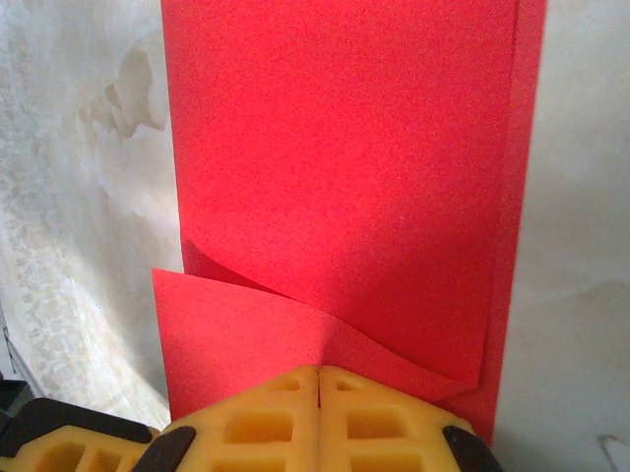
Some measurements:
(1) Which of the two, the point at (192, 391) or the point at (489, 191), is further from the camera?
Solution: the point at (192, 391)
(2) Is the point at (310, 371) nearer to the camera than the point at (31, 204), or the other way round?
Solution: the point at (310, 371)
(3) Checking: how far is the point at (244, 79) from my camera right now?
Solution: about 9.4 centimetres
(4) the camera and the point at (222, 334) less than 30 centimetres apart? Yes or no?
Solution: yes
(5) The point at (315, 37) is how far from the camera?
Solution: about 7.7 centimetres
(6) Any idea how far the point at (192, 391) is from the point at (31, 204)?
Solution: about 22.7 centimetres
